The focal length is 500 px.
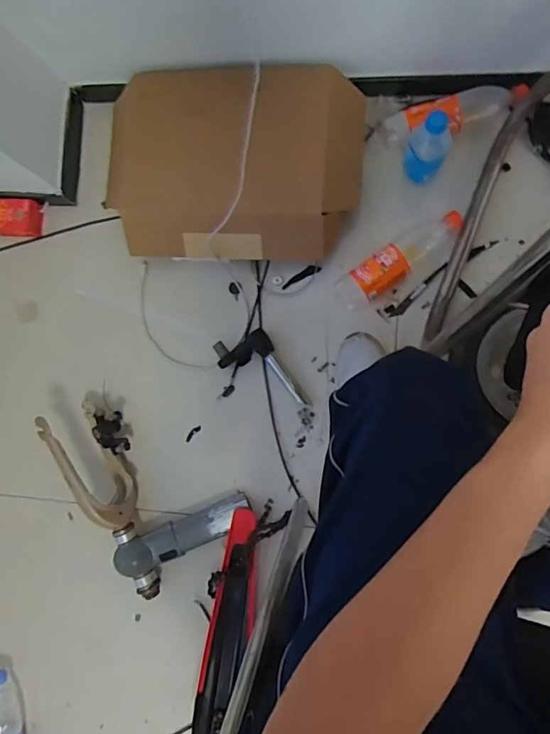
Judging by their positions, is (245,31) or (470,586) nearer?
(470,586)

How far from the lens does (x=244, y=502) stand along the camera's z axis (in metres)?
0.882

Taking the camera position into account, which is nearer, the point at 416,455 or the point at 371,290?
the point at 416,455

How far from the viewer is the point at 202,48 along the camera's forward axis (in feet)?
3.205

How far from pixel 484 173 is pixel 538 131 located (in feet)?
0.387

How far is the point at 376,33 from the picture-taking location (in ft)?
2.771

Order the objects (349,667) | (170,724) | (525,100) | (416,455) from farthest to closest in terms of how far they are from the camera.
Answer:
(170,724)
(525,100)
(416,455)
(349,667)

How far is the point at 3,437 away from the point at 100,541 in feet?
0.920

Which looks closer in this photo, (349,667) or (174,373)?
(349,667)

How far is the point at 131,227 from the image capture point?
85.9 cm

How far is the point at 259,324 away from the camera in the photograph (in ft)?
2.977

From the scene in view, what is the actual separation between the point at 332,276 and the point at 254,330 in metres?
0.173

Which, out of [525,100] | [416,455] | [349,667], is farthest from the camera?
[525,100]

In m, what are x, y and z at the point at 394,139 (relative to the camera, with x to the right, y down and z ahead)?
(0.211, -0.401, 0.878)

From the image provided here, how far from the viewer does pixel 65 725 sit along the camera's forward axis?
2.970ft

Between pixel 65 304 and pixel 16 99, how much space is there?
397 millimetres

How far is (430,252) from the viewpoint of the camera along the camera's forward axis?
2.824 ft

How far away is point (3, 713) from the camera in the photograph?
34.62 inches

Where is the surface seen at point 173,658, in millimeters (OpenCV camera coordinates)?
(-189, 540, 924)

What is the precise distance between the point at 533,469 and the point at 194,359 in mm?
714

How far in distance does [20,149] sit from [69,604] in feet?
2.791

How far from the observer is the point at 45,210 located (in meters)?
0.974

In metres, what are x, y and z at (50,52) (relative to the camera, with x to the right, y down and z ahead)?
(-0.393, -0.550, 0.873)
